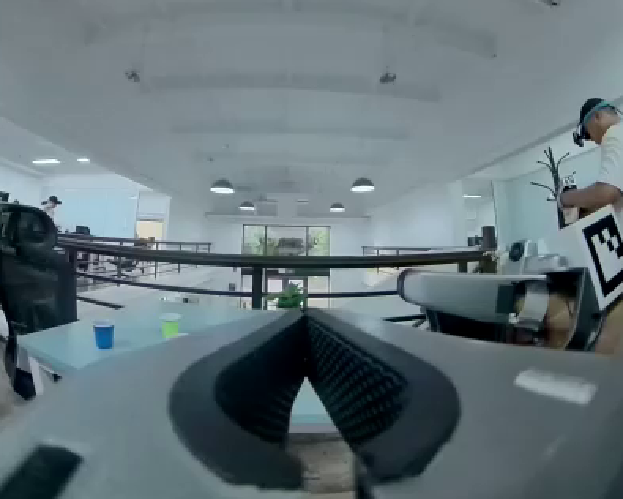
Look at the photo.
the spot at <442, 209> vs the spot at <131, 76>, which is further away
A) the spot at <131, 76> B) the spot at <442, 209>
B
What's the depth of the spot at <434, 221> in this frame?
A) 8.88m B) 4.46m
B
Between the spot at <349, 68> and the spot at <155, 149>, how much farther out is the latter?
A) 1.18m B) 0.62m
A
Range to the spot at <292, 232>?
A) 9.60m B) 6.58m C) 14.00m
B
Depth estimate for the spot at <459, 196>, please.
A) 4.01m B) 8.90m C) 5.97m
A
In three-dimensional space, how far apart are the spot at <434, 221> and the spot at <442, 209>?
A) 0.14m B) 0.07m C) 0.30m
C
